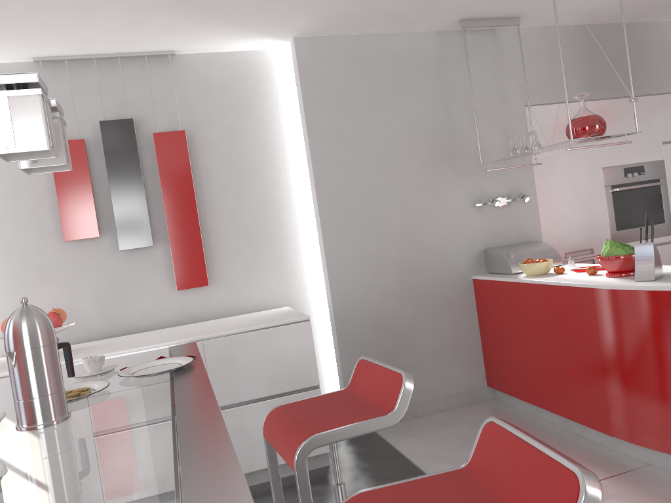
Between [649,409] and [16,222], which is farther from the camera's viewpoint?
[16,222]

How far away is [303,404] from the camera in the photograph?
2.06m

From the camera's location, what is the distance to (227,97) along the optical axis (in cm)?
382

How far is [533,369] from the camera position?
3542 millimetres

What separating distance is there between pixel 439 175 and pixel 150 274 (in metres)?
2.03

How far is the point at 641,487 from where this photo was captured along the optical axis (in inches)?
102

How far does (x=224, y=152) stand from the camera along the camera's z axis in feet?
12.5

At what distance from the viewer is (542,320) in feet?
11.1

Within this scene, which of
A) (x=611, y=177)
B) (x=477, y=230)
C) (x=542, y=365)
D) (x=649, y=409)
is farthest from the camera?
(x=611, y=177)

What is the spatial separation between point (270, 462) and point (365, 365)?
0.48m

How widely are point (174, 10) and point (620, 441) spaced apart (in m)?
3.21

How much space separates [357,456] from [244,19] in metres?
2.61

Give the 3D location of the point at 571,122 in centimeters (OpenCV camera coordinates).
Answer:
(131, -72, 323)

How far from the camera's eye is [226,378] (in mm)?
3136

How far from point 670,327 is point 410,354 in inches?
67.7

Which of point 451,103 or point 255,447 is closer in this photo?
point 255,447

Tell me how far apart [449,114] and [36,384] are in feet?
11.1

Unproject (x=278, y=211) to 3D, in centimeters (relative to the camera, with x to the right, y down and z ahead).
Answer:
(-39, -27, 391)

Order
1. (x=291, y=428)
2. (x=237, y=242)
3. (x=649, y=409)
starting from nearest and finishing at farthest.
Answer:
(x=291, y=428) → (x=649, y=409) → (x=237, y=242)

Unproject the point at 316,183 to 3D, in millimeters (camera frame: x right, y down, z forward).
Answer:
(-125, -444, 3771)

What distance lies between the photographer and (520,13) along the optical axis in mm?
3903

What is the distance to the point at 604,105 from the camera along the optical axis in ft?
14.5

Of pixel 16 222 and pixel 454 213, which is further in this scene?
pixel 454 213
